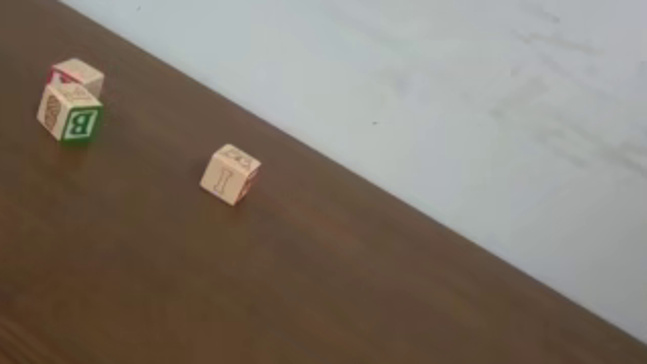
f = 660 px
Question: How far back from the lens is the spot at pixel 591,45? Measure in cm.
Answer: 56.7 cm

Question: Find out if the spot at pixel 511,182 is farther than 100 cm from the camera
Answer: nope

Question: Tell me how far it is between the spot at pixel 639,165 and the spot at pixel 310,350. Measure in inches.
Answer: 14.0 in

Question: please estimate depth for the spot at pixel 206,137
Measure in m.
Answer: 0.562 m

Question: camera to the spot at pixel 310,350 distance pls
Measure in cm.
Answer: 39.8 cm

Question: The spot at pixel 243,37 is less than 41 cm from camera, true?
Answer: nope

